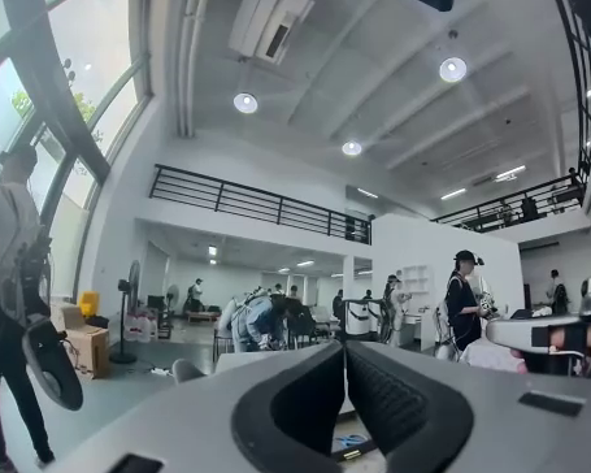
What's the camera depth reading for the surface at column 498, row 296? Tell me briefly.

About 2.26m from the camera.

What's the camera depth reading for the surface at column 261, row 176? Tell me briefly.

About 5.02m from the camera.

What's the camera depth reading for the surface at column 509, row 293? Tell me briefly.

About 2.09m from the camera.

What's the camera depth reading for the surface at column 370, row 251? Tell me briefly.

About 5.49m from the camera.

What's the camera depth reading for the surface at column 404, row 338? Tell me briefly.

About 3.54m from the camera.

